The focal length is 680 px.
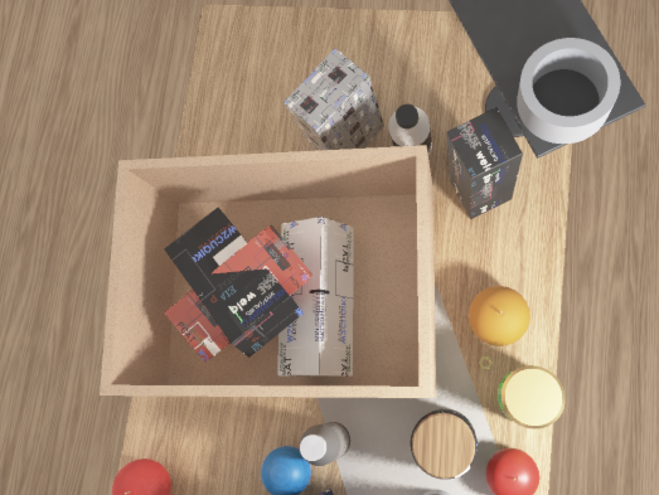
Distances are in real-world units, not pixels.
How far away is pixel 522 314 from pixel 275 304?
31.4 cm

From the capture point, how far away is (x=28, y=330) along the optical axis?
2.05 m

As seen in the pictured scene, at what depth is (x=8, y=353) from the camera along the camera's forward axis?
205.1cm

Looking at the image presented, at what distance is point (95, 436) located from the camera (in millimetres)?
1947

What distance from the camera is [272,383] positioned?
0.97 meters

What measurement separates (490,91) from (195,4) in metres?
1.46

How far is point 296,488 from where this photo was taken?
0.89 meters

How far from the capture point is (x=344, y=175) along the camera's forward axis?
2.977 ft

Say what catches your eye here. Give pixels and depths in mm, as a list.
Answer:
- box (483, 163): 782 mm
- bottle (324, 443): 817 mm

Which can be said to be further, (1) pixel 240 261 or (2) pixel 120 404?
(2) pixel 120 404

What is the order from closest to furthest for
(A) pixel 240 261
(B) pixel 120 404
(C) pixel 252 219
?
(A) pixel 240 261 < (C) pixel 252 219 < (B) pixel 120 404

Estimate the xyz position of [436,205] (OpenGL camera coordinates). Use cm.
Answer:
(15.5, 6.0, -98.2)

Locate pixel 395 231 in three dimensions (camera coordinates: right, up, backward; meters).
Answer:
(0.095, 0.024, -0.983)

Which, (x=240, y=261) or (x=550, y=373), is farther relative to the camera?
(x=240, y=261)

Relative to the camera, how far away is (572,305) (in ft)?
5.81

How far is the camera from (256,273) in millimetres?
866

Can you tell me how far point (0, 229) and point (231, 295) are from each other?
1.56m

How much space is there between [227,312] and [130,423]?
28.2 centimetres
